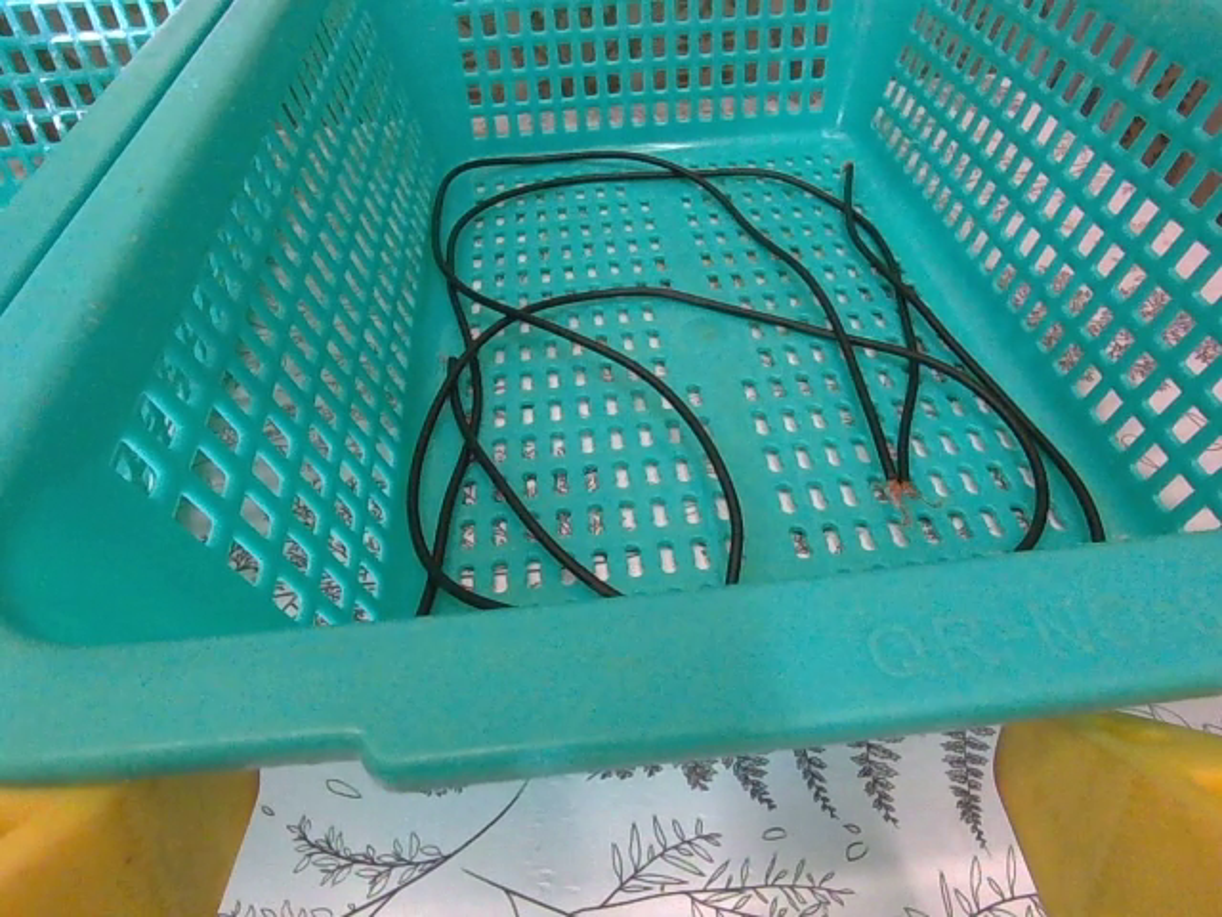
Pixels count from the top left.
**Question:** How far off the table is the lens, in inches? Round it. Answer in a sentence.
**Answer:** The camera is 7in above the table.

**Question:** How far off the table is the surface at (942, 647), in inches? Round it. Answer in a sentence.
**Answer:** The surface at (942, 647) is 4in above the table.

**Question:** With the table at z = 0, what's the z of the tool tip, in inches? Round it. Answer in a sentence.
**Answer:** To bring its tips level with the table, the hand must descend 3in.

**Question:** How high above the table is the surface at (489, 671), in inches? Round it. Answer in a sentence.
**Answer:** Relative to the table, the height of the surface at (489, 671) is 4in.

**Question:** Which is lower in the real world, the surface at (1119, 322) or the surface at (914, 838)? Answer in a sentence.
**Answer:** Of the surface at (1119, 322) and the surface at (914, 838), the surface at (914, 838) is lower.

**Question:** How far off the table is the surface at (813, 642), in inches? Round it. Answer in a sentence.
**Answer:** Measured up from the table, the surface at (813, 642) is at 4in.

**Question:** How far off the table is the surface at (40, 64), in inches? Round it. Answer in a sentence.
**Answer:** Measured up from the table, the surface at (40, 64) is at 2in.

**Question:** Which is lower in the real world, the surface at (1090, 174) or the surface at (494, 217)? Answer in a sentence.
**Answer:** The one that's lower is the surface at (494, 217).

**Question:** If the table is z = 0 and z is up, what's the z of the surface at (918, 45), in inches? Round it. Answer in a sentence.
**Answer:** The surface at (918, 45) is 2in above the table.

